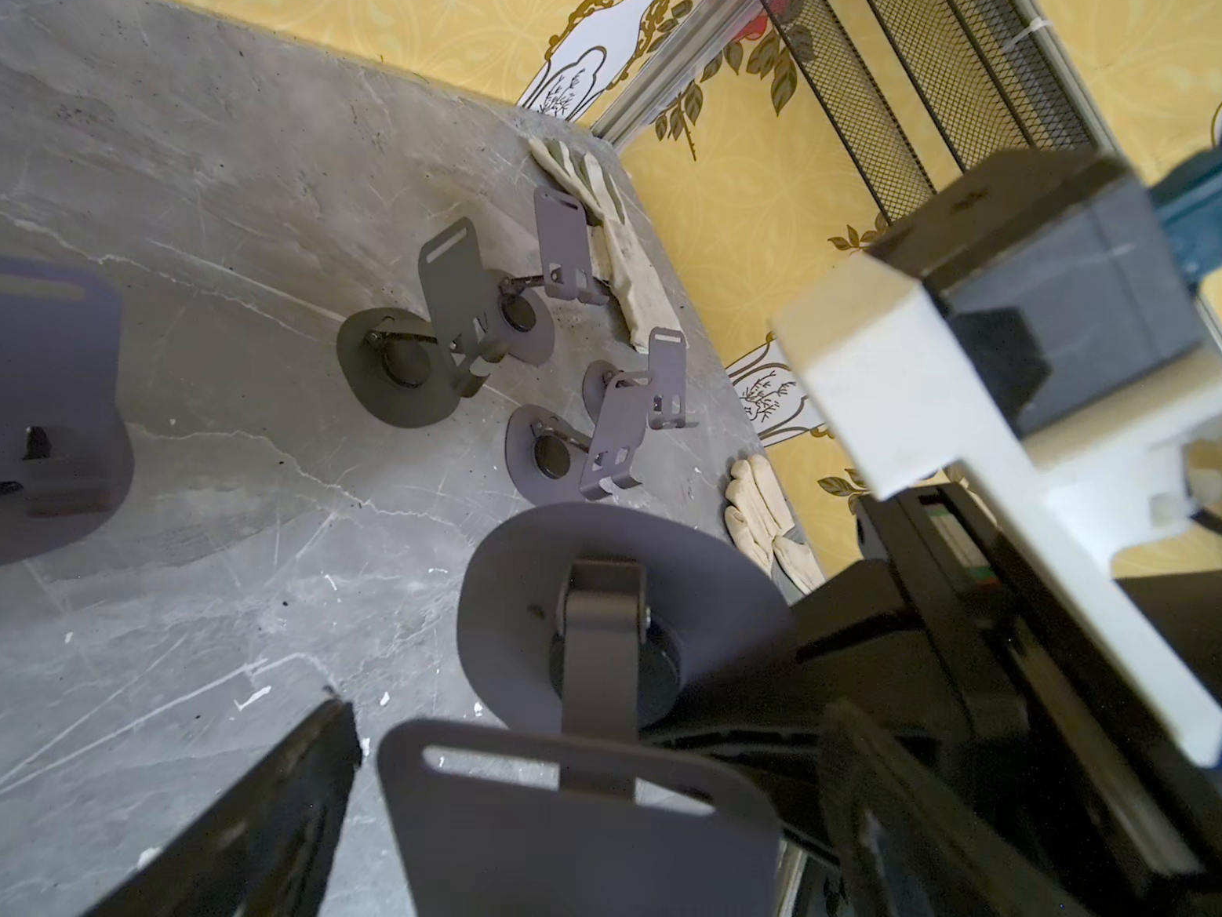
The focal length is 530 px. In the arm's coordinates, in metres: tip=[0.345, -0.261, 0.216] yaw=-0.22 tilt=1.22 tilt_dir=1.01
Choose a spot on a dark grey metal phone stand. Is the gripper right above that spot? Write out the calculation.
Dark grey metal phone stand: pixel (562, 463)
Going straight down, the gripper lands at: (579, 729)
Error right in the picture ≈ 0.154 m, after correcting for the viewing angle (in raw pixels, the point is left of the landing spot)
Error up in the picture ≈ 0.206 m
Picture right, in the arm's axes = (cos(yaw), sin(yaw)) = (cos(-0.22), sin(-0.22)) = (0.976, -0.218)
Picture up, in the arm's axes = (-sin(yaw), cos(yaw)) = (0.218, 0.976)
Move = error right × picture right + error up × picture up = 0.154 × (0.976, -0.218) + 0.206 × (0.218, 0.976) = (0.195, 0.167) m
New position = tip + move = (0.345, -0.261) + (0.195, 0.167) = (0.540, -0.094) m
Length of the move = √(0.195² + 0.167²) = 0.257 m
Lined up (within 0.02 m)? 0.257 ≥ 0.02, so no
